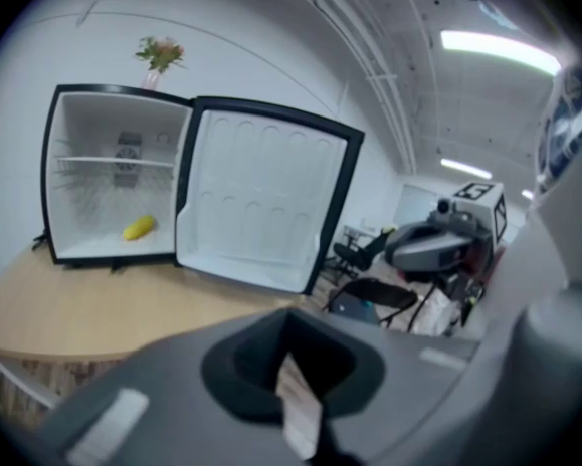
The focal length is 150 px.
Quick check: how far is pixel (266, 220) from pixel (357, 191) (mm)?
2647 mm
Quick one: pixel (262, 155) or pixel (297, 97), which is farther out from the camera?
Pixel (297, 97)
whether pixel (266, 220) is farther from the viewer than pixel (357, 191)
No
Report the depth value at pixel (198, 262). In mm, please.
339 mm
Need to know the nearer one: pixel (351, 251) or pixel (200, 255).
Pixel (200, 255)
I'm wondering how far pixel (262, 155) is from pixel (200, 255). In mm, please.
299 mm
